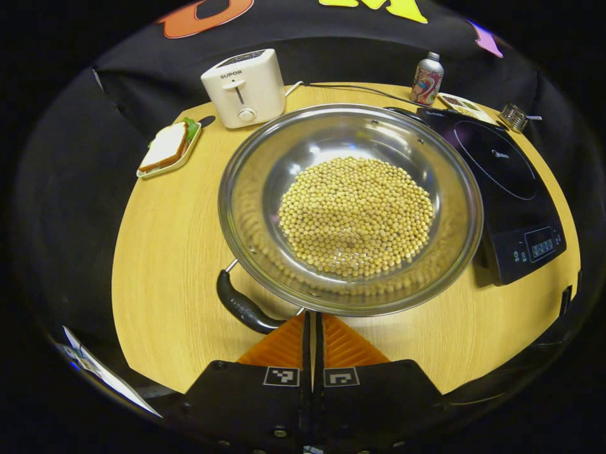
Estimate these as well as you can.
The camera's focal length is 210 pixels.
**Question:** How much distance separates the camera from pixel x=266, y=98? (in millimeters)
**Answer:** ~282 mm

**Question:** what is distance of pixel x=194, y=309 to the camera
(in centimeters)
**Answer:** ~21.0 cm

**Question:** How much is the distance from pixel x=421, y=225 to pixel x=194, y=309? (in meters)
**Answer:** ~0.301 m

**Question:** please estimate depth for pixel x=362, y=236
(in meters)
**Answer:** ~0.213 m

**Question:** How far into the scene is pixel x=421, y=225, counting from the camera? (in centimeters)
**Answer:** ~20.5 cm

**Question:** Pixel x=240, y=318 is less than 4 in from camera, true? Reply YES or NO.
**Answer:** NO

